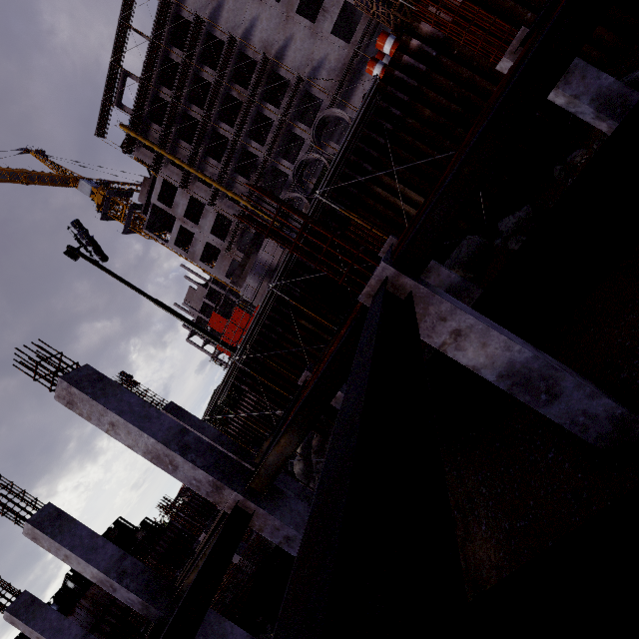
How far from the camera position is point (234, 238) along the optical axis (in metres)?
39.1

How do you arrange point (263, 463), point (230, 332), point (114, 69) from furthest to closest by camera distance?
point (230, 332), point (114, 69), point (263, 463)

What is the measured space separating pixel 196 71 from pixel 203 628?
45153 mm

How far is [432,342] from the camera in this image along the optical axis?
4262mm

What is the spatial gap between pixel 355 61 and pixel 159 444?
1484 inches

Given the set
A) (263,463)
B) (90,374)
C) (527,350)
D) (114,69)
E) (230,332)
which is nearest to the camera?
(527,350)

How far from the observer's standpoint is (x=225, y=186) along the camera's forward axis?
38000 mm

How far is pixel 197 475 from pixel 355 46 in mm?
37025

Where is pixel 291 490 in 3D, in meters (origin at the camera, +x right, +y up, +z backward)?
(-1.11, -6.70, -12.49)

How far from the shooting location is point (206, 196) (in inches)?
1532

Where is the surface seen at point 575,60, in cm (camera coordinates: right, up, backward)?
(544, 550, -678)

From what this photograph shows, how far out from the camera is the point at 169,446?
6.06m

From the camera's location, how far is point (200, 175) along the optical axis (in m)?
35.8

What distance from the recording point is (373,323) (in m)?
2.55

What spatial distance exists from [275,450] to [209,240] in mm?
39240

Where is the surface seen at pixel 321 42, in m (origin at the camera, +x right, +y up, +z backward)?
(0.25, 27.24, -31.41)

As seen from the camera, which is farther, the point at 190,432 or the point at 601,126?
the point at 601,126

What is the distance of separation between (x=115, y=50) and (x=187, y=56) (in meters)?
8.60

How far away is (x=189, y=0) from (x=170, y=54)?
206 inches

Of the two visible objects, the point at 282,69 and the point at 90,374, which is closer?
the point at 90,374

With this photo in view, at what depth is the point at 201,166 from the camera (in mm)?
37719

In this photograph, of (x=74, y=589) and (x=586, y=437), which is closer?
(x=586, y=437)

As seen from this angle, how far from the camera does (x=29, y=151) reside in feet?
181
